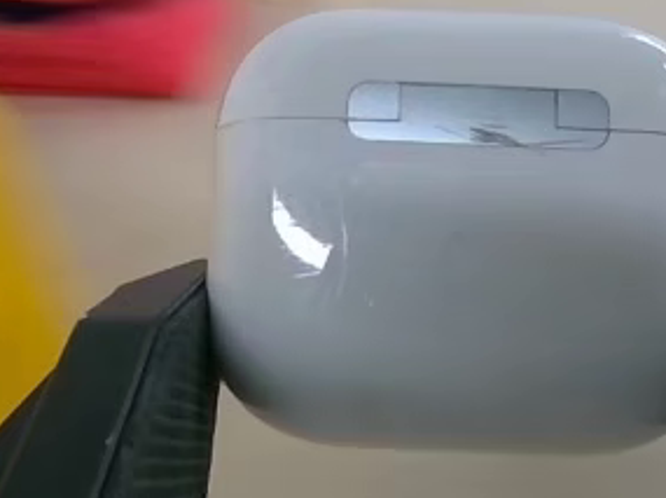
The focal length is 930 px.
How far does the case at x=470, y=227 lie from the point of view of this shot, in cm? Estimated at 8.6 centimetres.
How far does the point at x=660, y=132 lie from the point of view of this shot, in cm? Estimated at 8.6 centimetres.
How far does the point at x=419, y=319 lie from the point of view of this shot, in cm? Estimated at 8.6 centimetres.
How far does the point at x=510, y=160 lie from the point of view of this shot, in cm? Estimated at 8.6 centimetres.
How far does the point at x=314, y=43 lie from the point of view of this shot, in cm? Estimated at 9.0 centimetres.
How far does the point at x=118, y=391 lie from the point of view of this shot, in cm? Estimated at 7.1 centimetres.
